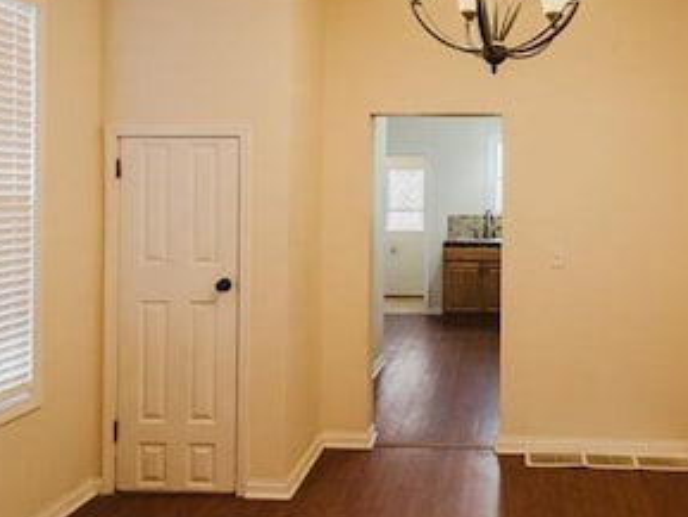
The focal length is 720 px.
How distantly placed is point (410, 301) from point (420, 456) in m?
4.99

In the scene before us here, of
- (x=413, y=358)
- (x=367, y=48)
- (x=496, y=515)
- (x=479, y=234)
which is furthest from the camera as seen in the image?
(x=479, y=234)

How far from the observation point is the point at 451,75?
409cm

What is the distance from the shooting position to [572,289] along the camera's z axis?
4.07 metres

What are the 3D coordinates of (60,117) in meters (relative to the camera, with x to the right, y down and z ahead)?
(-1.27, -0.66, 3.55)

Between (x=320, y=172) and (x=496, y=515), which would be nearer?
(x=496, y=515)

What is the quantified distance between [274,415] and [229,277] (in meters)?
0.72

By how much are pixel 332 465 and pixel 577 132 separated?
233cm

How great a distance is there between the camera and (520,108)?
4022mm

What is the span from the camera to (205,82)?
3723 mm

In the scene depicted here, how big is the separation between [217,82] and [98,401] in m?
1.70

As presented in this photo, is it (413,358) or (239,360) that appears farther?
(413,358)

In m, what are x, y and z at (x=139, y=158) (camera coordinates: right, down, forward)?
(-0.99, -0.52, 3.82)

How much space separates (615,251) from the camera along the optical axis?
13.1ft

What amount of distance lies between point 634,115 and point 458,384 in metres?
2.67

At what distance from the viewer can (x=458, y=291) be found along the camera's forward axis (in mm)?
8359

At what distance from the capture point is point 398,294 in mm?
9268

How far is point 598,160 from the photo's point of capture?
3959 mm

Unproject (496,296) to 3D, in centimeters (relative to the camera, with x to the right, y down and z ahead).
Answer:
(178, 44, 820)

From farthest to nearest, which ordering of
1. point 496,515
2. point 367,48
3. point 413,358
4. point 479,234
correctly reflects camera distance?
point 479,234, point 413,358, point 367,48, point 496,515

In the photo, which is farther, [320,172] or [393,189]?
[393,189]

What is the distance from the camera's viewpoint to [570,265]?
4.06m

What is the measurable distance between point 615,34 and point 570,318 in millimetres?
1677
